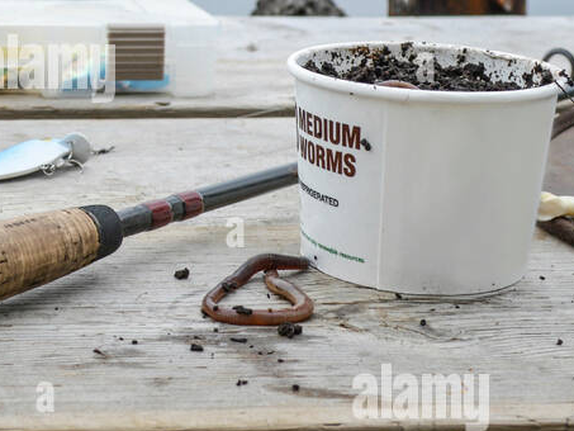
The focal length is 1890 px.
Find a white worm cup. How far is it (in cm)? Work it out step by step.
Position in the image: (420, 171)
Endpoints: (300, 165), (541, 181)
Span in pixels = √((541 - 300)² + (181 - 165)²) = 242 px
Actual span ≈ 8.4 cm
Distance = focal length × actual span / span in pixels = 1890 × 8.4 / 242 = 65.6 cm
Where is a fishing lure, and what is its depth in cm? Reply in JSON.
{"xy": [20, 160], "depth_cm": 81.5}
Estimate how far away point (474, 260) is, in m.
0.66
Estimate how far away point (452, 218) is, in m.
0.65
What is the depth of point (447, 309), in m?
0.65
